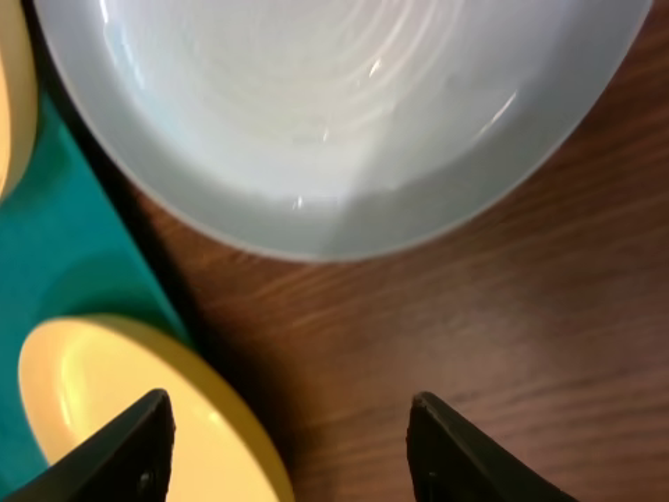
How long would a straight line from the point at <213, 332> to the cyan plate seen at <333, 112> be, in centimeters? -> 12.0
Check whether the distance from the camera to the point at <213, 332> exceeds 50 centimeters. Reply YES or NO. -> NO
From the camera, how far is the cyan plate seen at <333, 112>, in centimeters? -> 15.5
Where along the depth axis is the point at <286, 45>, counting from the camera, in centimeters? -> 14.9
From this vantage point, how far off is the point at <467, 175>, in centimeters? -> 14.8
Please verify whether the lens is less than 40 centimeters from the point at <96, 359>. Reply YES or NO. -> YES
